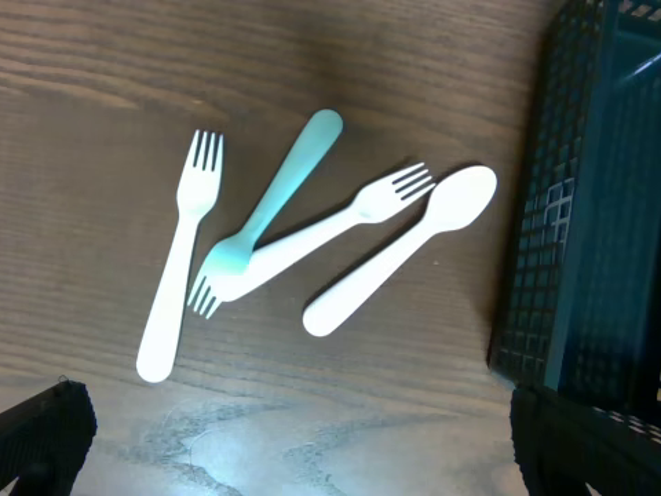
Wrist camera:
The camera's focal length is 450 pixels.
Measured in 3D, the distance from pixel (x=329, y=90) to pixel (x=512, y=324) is 19.4 centimeters.
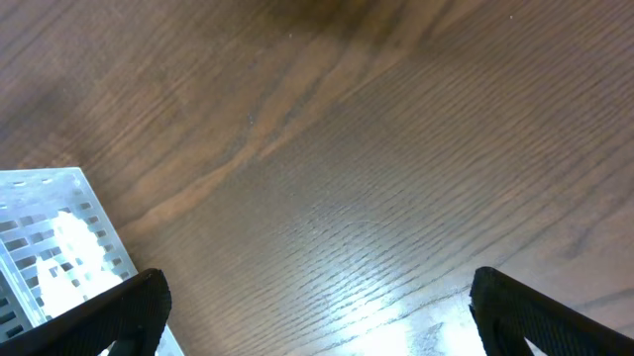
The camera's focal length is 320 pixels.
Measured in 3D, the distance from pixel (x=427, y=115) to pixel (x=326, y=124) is 7.0 centimeters.
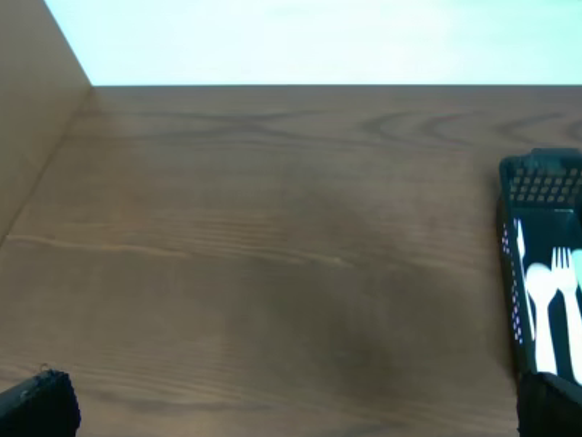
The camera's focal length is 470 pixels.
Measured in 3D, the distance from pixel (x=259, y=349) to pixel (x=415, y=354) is 17.8 centimeters.
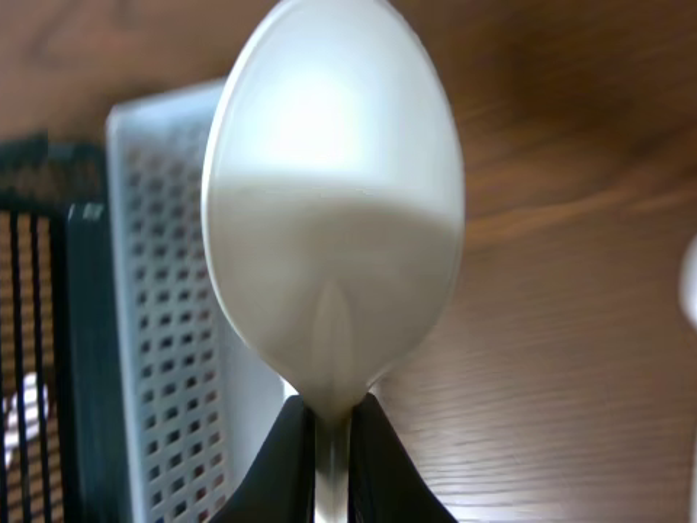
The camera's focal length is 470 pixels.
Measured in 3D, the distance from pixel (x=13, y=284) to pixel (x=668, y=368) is 40.0 centimeters.
